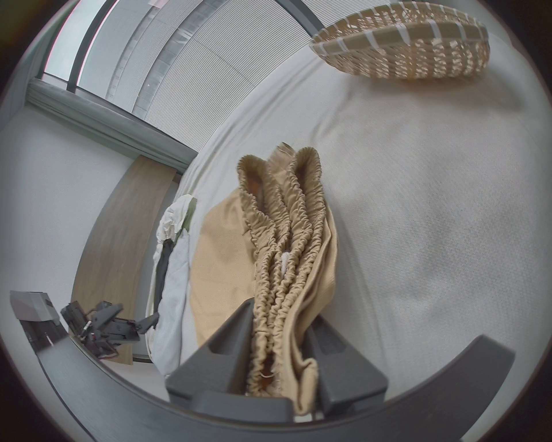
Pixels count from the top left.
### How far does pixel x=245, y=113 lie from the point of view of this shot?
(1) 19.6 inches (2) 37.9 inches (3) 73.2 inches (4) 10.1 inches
1

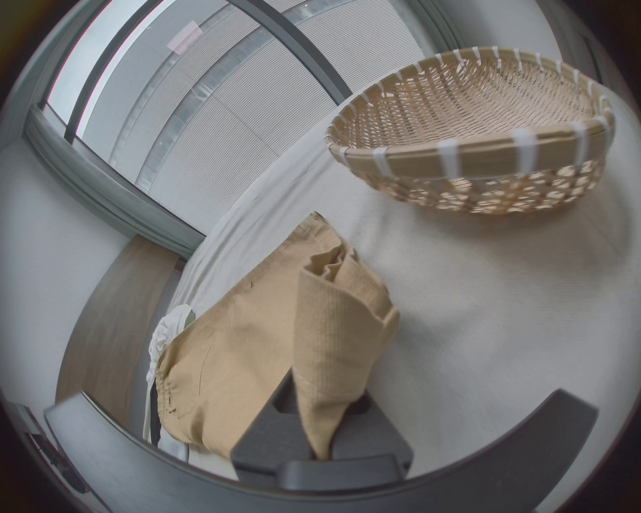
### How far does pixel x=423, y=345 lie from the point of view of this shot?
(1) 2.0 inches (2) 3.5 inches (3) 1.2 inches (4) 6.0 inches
2

